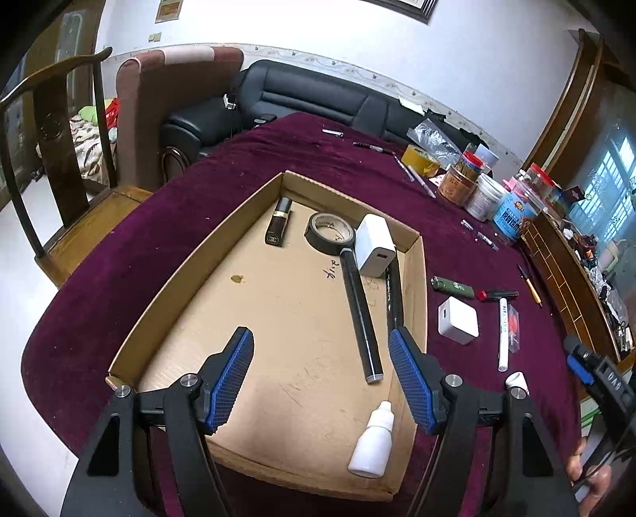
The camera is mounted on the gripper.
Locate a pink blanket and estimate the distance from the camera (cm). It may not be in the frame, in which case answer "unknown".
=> unknown
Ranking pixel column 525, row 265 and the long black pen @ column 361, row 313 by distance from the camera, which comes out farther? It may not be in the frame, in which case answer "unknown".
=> Pixel column 525, row 265
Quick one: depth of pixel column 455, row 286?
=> 29.8 centimeters
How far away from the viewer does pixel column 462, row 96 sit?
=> 115.3 centimeters
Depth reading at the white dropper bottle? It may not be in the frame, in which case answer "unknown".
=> 13.7 centimeters
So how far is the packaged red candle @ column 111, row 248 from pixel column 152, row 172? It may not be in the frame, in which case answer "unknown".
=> unknown
